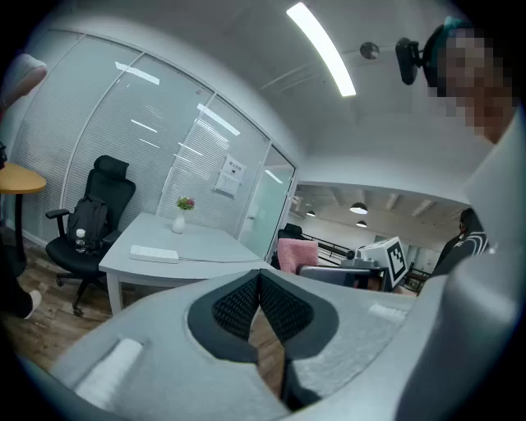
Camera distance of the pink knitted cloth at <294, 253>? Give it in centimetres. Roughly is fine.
16 cm
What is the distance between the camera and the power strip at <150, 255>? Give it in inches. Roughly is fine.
17 in
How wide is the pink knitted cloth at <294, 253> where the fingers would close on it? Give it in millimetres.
41 mm
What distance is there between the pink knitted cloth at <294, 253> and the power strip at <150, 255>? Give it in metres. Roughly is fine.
0.62 m
